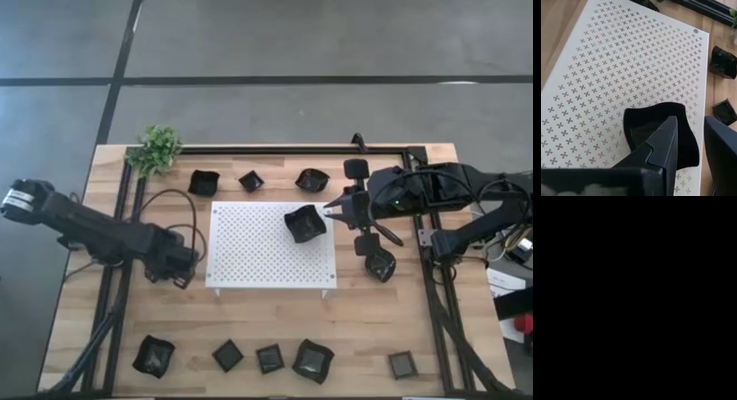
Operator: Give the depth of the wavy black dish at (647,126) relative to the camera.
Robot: ~26.0 cm
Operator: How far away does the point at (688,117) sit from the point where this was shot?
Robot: ~30.6 cm
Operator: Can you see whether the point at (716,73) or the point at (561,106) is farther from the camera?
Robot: The point at (716,73)
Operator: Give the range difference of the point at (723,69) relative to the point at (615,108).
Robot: ~25.1 cm
